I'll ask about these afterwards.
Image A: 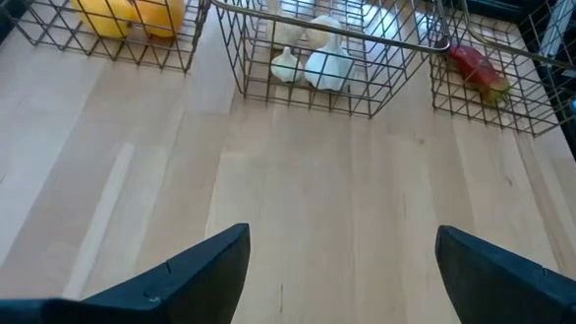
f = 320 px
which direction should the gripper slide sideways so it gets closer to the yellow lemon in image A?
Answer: Left
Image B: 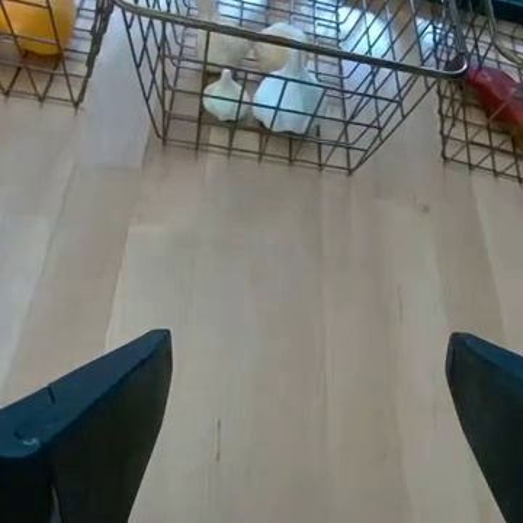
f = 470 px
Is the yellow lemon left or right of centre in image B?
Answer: Left
